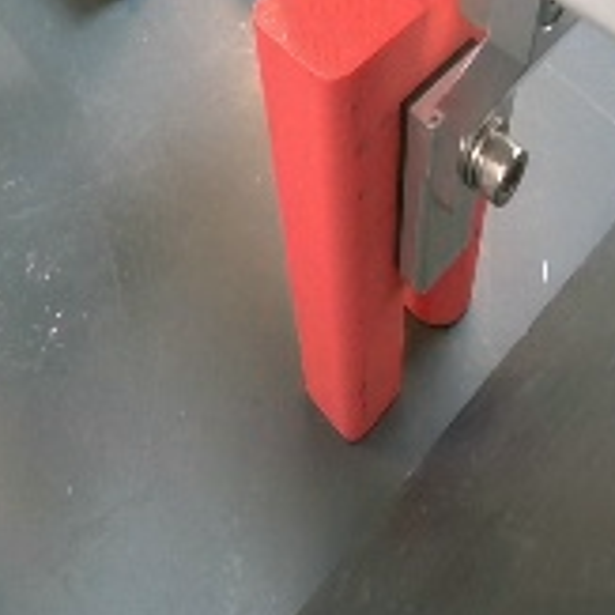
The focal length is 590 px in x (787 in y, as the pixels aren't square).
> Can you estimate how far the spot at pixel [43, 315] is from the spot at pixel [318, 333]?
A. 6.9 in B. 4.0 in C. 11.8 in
B
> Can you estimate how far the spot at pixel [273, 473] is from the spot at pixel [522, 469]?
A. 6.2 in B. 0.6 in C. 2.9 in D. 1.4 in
C
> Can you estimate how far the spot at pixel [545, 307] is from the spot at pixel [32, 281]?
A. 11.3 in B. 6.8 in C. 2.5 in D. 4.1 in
B
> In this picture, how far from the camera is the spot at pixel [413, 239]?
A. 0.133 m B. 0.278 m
A
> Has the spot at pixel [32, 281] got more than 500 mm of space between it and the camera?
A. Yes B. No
B
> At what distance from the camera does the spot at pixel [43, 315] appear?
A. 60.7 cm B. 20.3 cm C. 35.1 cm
B
